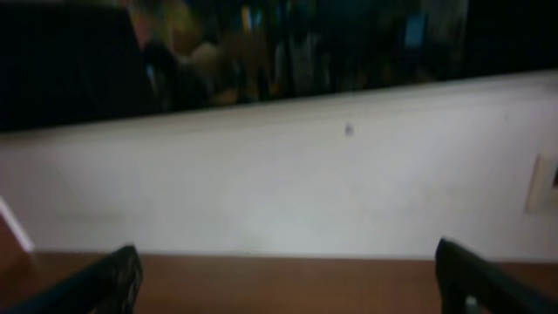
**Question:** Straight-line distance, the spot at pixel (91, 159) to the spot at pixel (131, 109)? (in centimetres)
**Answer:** 16.3 centimetres

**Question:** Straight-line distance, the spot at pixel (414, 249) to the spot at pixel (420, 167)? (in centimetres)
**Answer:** 21.5 centimetres

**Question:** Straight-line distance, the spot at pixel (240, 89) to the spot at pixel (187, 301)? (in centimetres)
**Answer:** 50.6 centimetres

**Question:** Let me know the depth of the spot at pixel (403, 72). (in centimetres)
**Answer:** 57.4 centimetres

